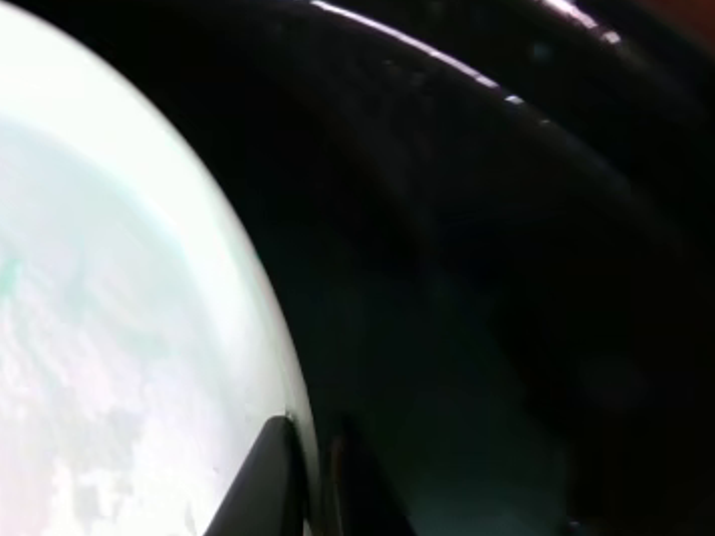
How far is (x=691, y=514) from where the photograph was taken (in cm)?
10.8

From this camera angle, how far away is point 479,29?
0.11 metres

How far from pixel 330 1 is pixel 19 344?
8.5cm

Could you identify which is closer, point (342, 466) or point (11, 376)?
point (342, 466)

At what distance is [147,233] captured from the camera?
0.12 metres

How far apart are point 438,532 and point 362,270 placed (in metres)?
0.04

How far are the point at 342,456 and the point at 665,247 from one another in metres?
0.06

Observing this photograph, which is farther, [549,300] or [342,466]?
[549,300]

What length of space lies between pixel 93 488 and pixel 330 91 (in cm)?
8.2

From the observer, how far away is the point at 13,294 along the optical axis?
0.12 m

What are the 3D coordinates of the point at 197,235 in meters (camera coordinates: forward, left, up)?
(0.115, 0.029, 0.006)

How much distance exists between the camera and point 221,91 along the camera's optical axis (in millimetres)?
117

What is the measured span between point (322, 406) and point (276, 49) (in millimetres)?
64

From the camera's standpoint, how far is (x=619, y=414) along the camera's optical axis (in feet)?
0.36

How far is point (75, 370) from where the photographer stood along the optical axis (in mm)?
116

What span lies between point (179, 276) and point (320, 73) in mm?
44

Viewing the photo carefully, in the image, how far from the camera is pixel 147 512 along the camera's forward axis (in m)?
0.11

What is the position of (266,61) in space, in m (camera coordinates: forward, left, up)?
(0.115, 0.017, 0.037)

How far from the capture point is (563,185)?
0.358ft

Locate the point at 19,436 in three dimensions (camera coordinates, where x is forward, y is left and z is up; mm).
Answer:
(117, 62, -31)
